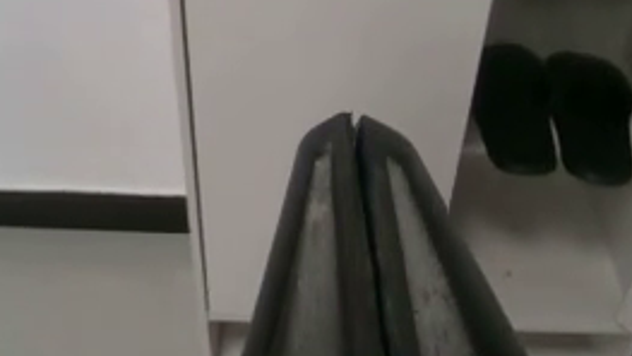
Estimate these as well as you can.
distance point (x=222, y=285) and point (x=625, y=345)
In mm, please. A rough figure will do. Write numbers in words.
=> Four hundred forty millimetres.
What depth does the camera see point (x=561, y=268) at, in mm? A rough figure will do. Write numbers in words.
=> Eight hundred eighty-four millimetres.
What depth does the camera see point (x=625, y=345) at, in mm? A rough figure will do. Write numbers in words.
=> Eight hundred fifty-eight millimetres.
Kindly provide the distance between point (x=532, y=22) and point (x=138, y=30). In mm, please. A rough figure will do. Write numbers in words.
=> Four hundred twenty-three millimetres.
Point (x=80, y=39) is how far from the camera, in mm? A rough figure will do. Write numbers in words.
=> Eight hundred sixty-one millimetres.
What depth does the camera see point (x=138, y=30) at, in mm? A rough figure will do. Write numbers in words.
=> Eight hundred fifty-five millimetres.
